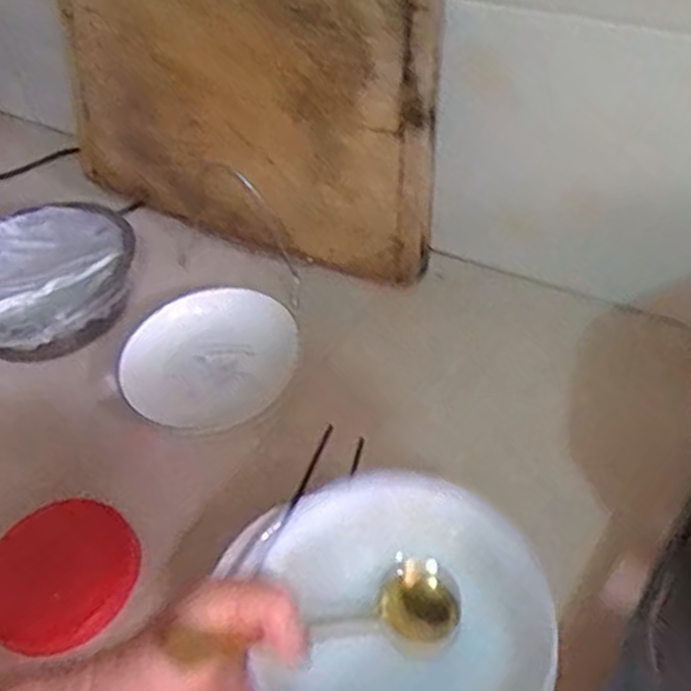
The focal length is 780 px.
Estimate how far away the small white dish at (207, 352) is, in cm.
76.5
